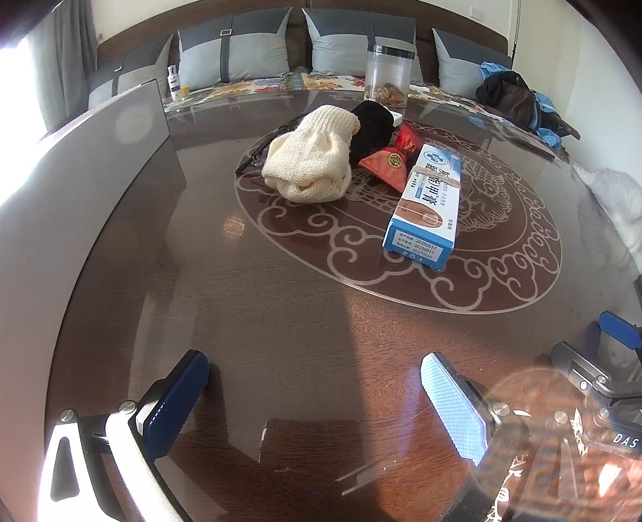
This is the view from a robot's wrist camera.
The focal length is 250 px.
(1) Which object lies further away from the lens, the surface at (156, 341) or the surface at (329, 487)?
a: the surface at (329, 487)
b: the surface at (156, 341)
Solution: b
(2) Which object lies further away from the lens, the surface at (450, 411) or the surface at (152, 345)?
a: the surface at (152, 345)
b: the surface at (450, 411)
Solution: a
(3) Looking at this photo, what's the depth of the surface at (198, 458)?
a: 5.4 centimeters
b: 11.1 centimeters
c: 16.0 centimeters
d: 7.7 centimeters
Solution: d
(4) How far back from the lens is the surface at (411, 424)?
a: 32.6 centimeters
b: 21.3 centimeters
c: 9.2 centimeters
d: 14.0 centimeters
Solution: c
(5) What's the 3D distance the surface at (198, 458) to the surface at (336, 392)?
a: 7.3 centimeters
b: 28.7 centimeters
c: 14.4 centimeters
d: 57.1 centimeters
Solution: a
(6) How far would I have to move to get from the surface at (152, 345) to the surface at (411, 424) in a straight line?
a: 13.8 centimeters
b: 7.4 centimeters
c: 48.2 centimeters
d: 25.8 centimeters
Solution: a
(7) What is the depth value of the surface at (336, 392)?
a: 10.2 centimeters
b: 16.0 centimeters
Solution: a
